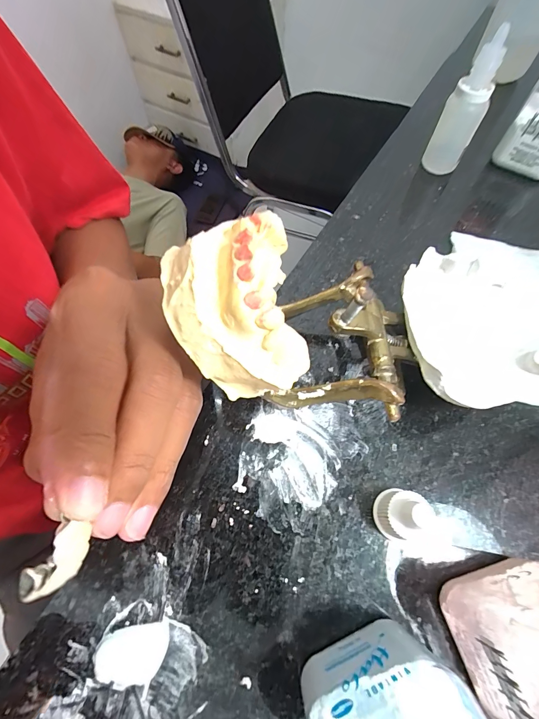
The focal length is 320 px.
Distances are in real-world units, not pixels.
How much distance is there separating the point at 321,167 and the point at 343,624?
1.30 meters

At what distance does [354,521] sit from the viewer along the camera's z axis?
0.435 ft

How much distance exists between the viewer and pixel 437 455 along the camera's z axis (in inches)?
5.67

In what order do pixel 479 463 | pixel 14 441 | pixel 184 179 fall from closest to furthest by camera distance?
pixel 479 463
pixel 14 441
pixel 184 179

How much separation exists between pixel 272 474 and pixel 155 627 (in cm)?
7.0

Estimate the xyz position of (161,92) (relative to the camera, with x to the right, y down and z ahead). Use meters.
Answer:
(-0.425, -1.054, 1.243)

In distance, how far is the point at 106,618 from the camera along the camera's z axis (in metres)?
0.12

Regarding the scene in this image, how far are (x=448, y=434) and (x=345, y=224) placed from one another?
0.463ft

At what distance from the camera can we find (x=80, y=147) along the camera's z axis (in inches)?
9.75

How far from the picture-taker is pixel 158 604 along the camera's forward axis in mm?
121

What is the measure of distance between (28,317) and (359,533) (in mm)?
258

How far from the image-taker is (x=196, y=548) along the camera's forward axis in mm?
129

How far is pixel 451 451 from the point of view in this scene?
5.71 inches

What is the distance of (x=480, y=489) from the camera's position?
0.14m

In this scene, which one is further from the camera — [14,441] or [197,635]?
[14,441]

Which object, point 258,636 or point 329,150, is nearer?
point 258,636

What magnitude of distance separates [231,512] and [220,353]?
2.99 inches

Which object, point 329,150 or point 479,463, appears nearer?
point 479,463

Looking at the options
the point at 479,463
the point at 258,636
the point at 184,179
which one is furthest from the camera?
the point at 184,179

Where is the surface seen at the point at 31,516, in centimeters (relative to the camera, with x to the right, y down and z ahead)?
(-22.8, 14.9, 30.1)

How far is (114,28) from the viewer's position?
3.495 feet

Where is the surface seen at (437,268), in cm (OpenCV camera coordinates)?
(7.8, -4.2, 14.6)

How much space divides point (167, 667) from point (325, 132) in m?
1.21
